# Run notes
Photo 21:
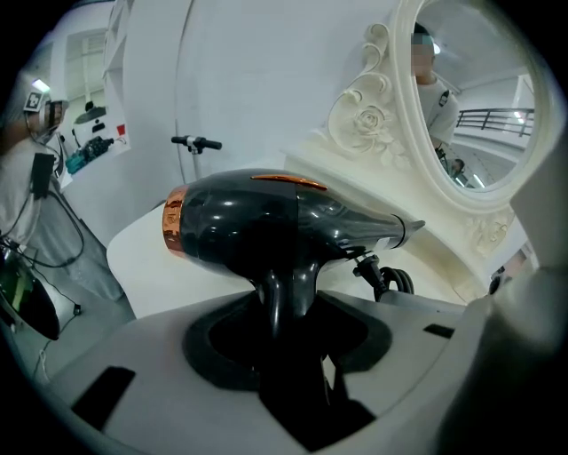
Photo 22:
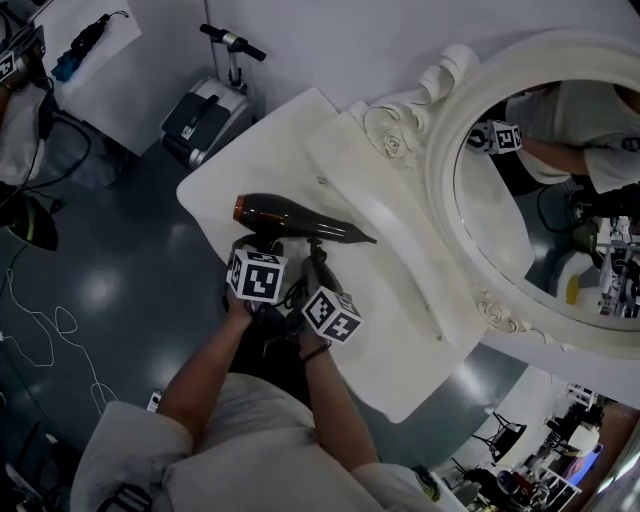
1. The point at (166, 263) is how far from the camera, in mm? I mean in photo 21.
151 mm
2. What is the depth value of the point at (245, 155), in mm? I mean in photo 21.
412 mm
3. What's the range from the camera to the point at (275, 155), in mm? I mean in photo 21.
368 mm
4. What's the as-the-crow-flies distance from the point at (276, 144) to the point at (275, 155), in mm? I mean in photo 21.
31 mm
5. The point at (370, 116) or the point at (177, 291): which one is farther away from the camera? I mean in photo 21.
the point at (370, 116)
